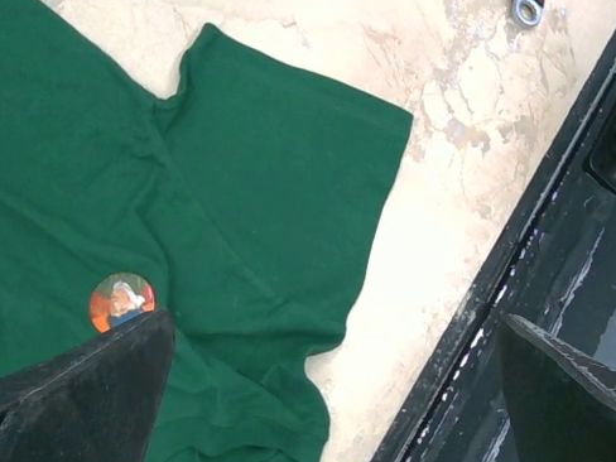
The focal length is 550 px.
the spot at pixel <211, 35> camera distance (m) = 0.423
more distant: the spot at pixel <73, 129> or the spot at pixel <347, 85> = spot at pixel <347, 85>
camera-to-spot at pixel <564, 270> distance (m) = 0.484
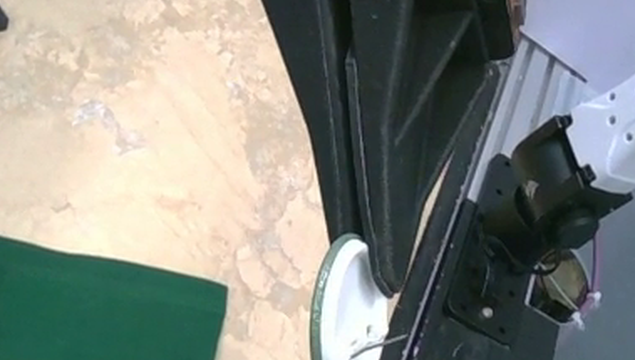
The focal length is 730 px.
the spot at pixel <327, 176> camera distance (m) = 0.186
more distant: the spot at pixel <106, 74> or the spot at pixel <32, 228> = spot at pixel <106, 74>
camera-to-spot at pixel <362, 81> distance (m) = 0.180
